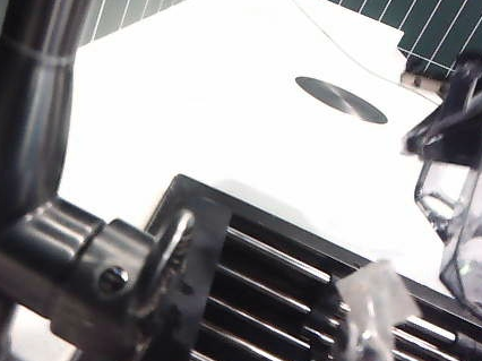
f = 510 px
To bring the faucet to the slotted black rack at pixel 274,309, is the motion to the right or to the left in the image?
Right.
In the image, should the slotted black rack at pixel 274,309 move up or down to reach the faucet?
Up.
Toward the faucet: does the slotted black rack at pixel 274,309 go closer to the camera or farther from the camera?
Closer.
